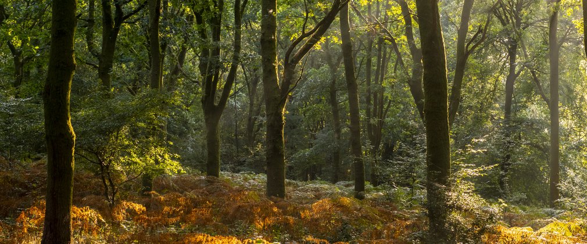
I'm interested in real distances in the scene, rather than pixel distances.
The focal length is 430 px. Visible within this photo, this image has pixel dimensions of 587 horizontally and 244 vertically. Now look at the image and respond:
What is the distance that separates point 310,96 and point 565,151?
1430cm

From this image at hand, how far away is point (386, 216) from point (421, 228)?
261 centimetres

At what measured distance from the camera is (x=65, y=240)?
526 cm

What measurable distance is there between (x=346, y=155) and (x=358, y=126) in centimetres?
1195

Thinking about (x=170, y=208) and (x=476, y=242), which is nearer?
(x=476, y=242)

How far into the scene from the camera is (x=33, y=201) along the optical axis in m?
8.69

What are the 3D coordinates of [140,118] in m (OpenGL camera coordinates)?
(-2.93, 0.06, -8.16)

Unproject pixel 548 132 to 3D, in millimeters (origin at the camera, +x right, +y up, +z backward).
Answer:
(13935, -556, -23281)

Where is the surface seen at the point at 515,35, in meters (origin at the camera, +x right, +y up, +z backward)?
(8.93, 3.49, -17.11)

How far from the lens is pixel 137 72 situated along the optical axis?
1838 cm

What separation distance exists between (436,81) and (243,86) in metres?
24.1

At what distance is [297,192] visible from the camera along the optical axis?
48.1 ft

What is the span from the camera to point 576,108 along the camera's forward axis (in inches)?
980

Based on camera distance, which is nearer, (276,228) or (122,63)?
(276,228)

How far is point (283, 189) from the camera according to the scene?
11.0 metres

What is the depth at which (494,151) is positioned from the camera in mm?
20281

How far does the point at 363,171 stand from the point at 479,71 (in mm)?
11616

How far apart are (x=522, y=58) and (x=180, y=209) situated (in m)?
22.2

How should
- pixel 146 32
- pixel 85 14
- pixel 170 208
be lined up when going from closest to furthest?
pixel 170 208 → pixel 146 32 → pixel 85 14

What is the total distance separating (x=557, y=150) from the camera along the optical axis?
1809 centimetres

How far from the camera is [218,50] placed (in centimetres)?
1473

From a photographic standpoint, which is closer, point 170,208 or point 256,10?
point 170,208

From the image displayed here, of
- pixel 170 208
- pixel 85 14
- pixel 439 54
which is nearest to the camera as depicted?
pixel 439 54
